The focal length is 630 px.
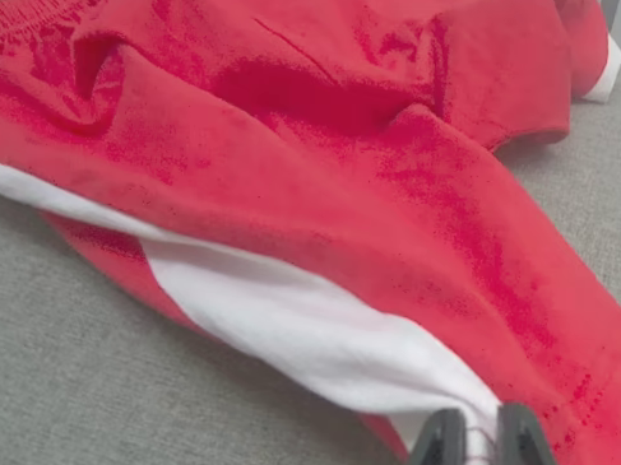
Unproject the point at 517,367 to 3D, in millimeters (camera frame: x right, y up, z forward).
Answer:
(44, -29, 130)

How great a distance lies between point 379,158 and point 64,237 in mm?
105

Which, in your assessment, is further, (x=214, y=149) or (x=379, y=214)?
(x=214, y=149)

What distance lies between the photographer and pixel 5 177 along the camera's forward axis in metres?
0.224

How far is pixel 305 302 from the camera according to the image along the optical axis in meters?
0.156

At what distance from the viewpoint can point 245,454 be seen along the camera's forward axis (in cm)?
17.2

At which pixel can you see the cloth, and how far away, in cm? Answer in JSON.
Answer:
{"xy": [319, 140], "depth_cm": 24.9}

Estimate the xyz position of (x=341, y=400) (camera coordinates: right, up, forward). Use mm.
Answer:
(6, -36, 135)

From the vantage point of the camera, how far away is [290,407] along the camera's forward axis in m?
0.181

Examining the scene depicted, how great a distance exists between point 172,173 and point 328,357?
0.093 metres

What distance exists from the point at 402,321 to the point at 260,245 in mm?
44

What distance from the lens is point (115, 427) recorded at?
184mm

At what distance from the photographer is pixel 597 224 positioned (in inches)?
8.98

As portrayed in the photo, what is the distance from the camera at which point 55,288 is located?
222mm

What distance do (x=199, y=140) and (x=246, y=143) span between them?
0.052ft

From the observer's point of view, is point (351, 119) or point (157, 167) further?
point (351, 119)

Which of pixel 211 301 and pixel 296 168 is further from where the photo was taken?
pixel 296 168

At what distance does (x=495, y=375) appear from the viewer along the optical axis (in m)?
0.128
